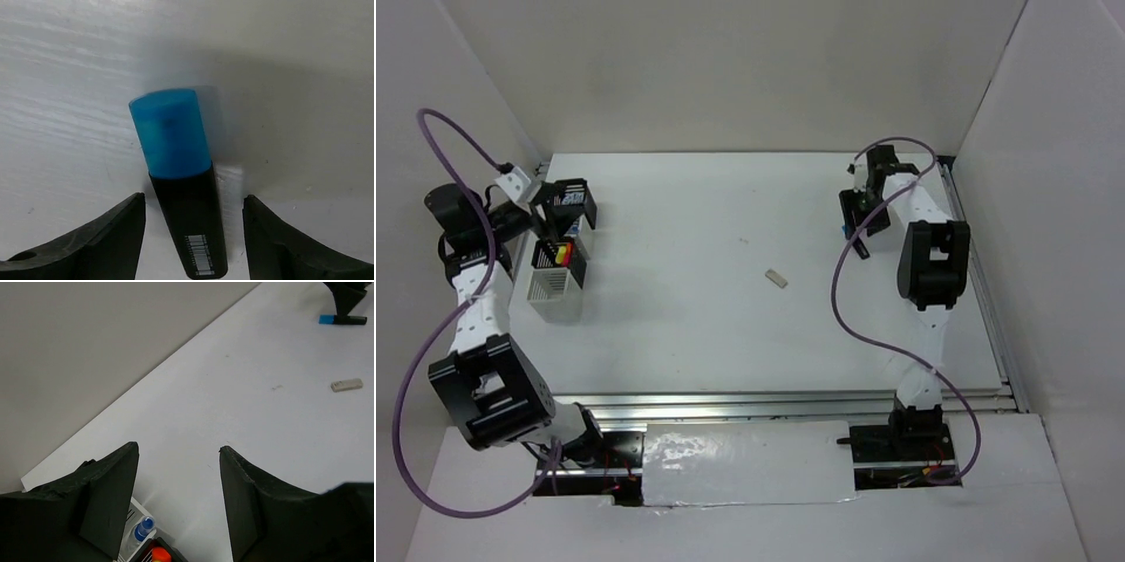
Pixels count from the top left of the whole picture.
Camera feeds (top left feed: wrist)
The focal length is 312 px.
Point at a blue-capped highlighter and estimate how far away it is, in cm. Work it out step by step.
Pixel: (183, 179)
Edges: (156, 193), (215, 178)
Span in the image = sqrt((215 - 156)^2 + (193 - 178)^2) = 61 px
Physical span ≈ 2.6 cm
Depth = focal length * physical span / span in the image = 312 * 2.6 / 61 = 13.3 cm
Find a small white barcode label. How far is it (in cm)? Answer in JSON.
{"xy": [198, 251], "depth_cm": 15.3}
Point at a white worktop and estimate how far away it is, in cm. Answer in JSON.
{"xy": [325, 68], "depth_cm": 11.3}
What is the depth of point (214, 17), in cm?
10.6
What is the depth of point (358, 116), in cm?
12.3
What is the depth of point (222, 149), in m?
0.13
